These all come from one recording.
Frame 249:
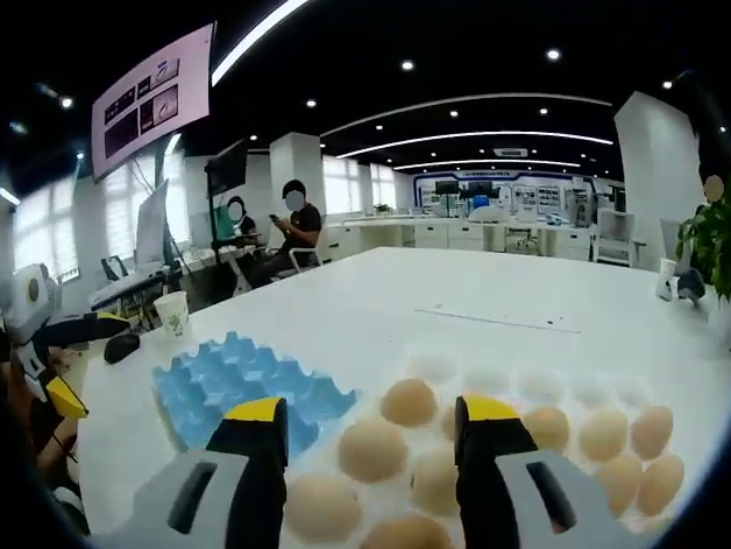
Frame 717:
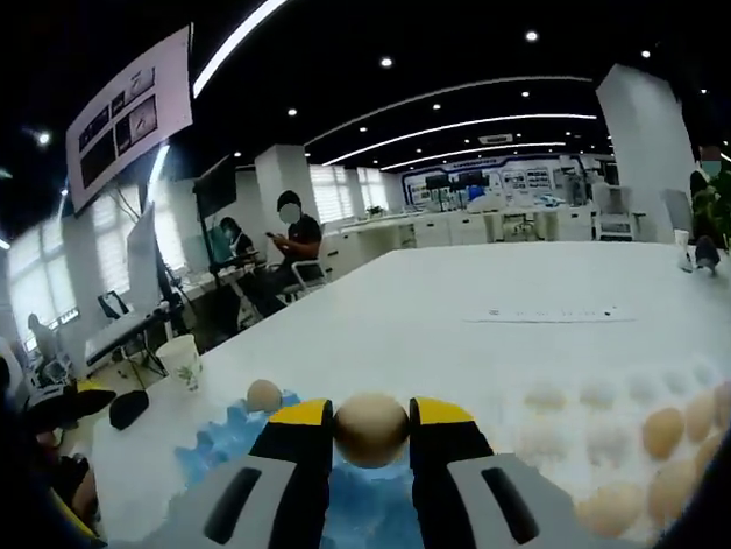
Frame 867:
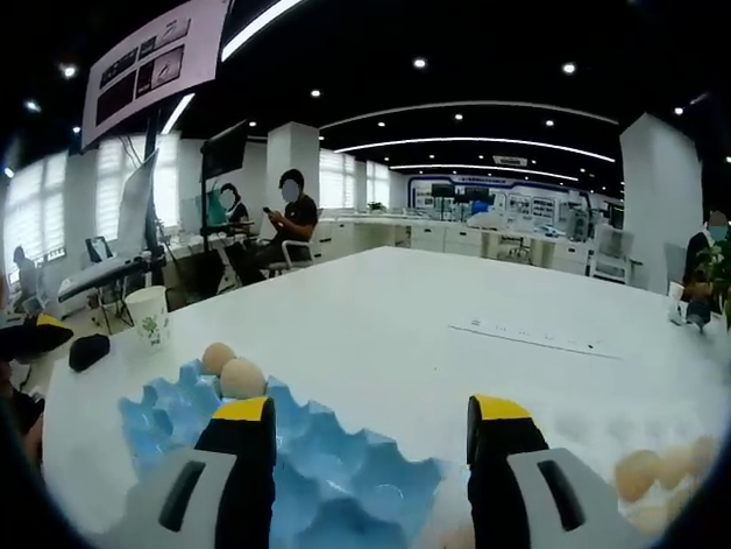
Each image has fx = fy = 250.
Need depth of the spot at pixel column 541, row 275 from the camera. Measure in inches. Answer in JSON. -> {"value_in": 24.3}
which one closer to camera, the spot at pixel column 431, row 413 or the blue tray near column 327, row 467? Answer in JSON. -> {"value": "blue tray near column 327, row 467"}
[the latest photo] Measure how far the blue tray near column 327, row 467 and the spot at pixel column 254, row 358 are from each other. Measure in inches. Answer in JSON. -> {"value_in": 7.9}
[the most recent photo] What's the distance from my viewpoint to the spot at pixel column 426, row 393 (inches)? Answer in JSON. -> {"value_in": 8.5}
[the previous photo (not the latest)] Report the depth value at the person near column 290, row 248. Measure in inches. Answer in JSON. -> {"value_in": 81.0}
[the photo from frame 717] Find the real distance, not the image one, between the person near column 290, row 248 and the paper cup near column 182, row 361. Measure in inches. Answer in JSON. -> {"value_in": 73.6}
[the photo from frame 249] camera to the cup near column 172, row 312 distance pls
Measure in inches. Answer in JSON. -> {"value_in": 13.2}
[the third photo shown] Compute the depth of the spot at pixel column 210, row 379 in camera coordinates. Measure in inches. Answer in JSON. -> {"value_in": 6.6}
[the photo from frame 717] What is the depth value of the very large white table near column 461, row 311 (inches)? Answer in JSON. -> {"value_in": 15.5}
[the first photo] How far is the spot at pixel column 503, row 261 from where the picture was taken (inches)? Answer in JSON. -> {"value_in": 27.7}
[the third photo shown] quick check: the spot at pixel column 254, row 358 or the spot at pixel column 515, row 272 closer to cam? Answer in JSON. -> {"value": "spot at pixel column 254, row 358"}
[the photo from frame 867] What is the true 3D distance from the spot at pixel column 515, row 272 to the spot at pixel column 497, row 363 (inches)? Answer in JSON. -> {"value_in": 20.7}
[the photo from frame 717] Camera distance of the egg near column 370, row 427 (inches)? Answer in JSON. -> {"value_in": 3.5}
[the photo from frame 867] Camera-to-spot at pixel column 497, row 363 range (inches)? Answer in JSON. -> {"value_in": 9.9}
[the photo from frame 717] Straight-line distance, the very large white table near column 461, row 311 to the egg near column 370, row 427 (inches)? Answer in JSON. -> {"value_in": 13.7}
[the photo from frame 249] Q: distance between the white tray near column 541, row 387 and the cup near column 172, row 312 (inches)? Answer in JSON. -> {"value_in": 20.8}
